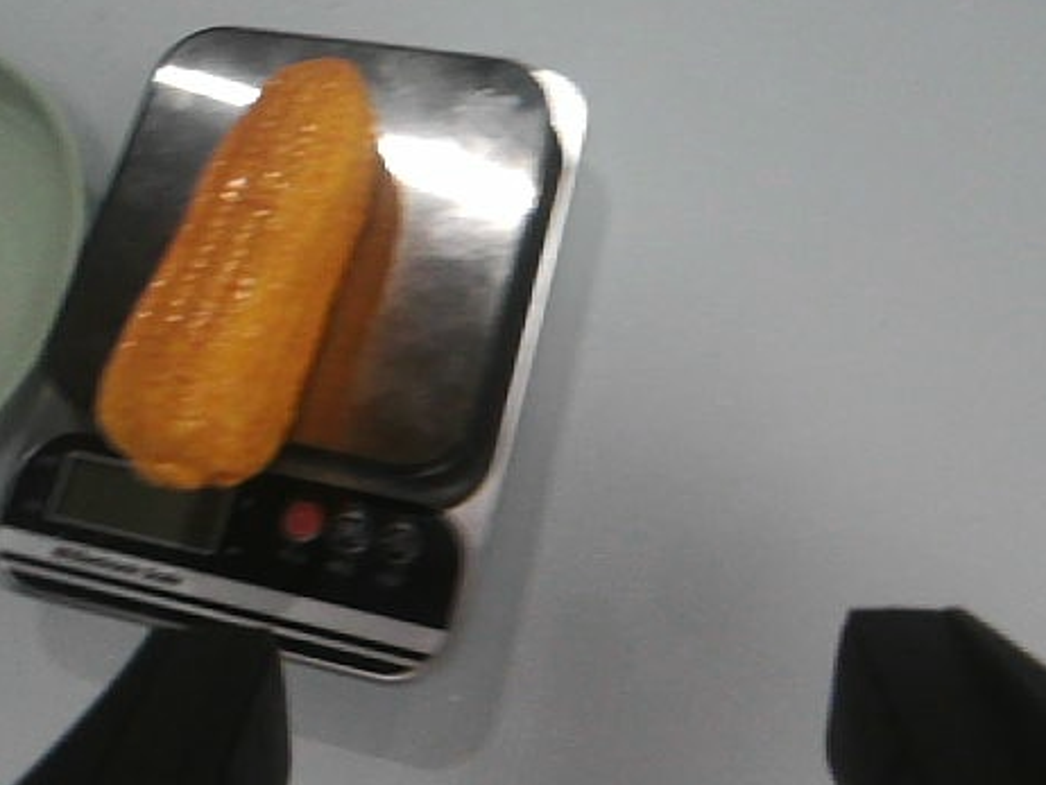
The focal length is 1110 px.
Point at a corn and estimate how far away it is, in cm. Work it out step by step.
Location: (204, 376)
Endpoints: (174, 236), (330, 309)
Apparent size = √((330 − 174)² + (309 − 236)²) = 172 px
Real size ≈ 4.6 cm
Distance = focal length × real size / apparent size = 1110 × 4.6 / 172 = 29.7 cm
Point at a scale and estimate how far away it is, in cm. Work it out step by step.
Location: (340, 553)
Endpoints: (74, 278), (522, 390)
Apparent size = √((522 − 74)² + (390 − 278)²) = 462 px
Real size ≈ 14.5 cm
Distance = focal length × real size / apparent size = 1110 × 14.5 / 462 = 34.8 cm
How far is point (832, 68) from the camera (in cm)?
38.8
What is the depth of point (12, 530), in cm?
33.5
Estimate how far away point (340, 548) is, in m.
0.318
